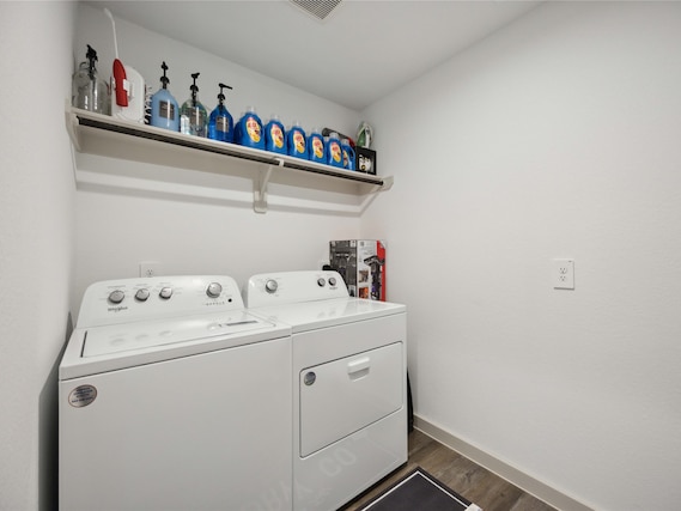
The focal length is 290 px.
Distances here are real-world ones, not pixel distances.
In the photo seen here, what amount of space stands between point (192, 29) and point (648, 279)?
2431mm

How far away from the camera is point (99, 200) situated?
149cm

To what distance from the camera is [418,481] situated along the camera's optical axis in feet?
4.05

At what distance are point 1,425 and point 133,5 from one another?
183cm

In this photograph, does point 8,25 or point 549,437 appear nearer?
point 8,25

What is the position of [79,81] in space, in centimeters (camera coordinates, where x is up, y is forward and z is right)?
(76, 133, -114)

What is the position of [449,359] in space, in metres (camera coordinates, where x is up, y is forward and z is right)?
(-0.65, 1.75, 0.68)

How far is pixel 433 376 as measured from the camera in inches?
72.0

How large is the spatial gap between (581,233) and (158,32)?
238 centimetres

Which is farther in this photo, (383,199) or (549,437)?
(383,199)

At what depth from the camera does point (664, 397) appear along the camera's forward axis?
101 cm

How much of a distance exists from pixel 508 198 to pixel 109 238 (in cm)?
204

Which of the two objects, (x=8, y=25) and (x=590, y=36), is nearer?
(x=8, y=25)

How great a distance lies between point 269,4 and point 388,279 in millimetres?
1736

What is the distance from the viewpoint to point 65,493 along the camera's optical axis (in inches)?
31.5

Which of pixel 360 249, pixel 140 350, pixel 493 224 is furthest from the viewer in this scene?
pixel 360 249

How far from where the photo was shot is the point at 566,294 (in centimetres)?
125

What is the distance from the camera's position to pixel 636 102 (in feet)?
3.50

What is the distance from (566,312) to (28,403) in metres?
1.80

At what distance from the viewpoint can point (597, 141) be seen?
1164mm

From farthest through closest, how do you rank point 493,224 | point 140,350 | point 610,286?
1. point 493,224
2. point 610,286
3. point 140,350

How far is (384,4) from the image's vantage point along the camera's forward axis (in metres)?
1.36

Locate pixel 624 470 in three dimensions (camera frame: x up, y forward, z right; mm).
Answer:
(-867, 1094, 1145)
